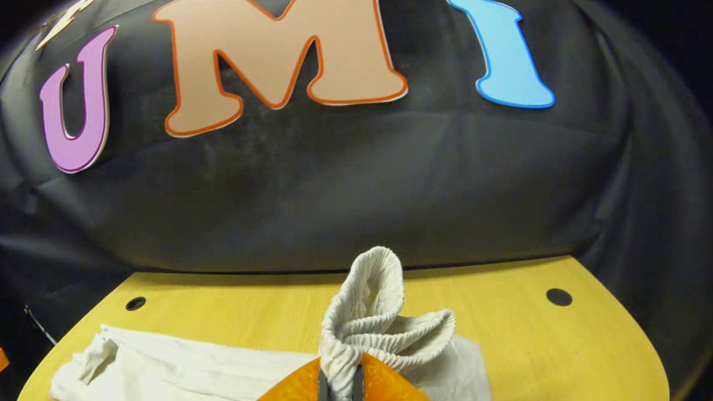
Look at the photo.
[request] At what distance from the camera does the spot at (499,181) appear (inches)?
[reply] around 19.1 inches
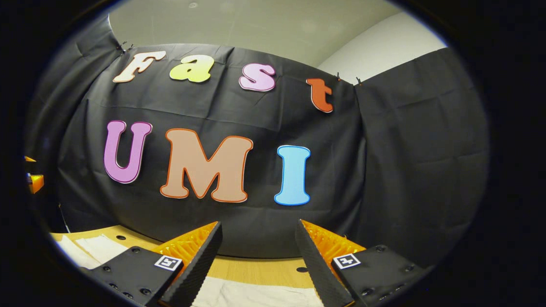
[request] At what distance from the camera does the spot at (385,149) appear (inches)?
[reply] around 29.2 inches
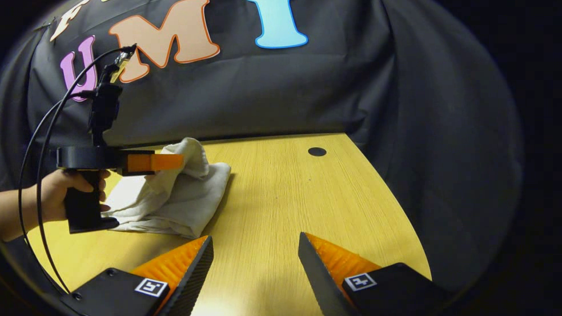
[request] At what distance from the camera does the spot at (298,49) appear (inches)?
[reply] around 18.9 inches
